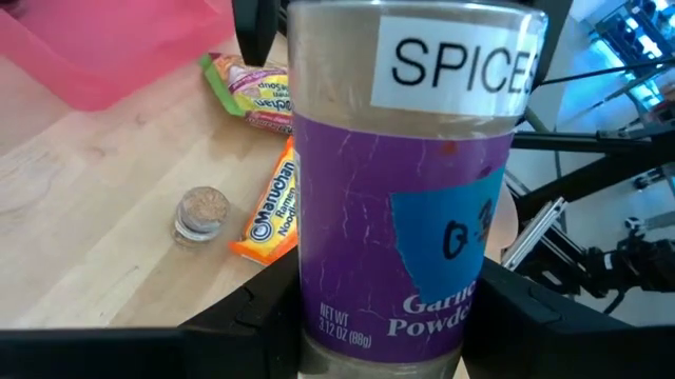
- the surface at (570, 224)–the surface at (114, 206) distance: 318.1 cm
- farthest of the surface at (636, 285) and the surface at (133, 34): The surface at (636, 285)
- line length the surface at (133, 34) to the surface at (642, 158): 65.6 cm
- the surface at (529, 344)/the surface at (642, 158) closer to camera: The surface at (529, 344)
